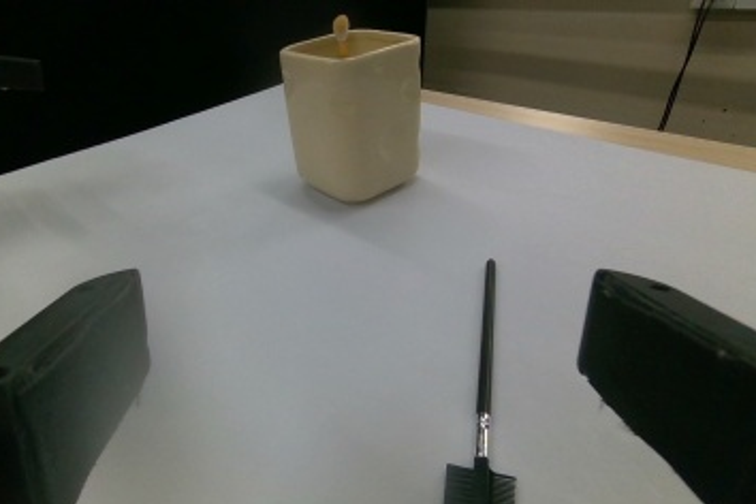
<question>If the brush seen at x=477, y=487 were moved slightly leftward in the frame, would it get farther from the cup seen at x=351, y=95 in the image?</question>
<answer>no</answer>
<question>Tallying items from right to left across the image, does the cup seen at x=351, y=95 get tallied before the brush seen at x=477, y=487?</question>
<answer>no</answer>
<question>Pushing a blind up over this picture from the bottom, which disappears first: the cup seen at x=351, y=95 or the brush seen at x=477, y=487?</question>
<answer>the brush</answer>
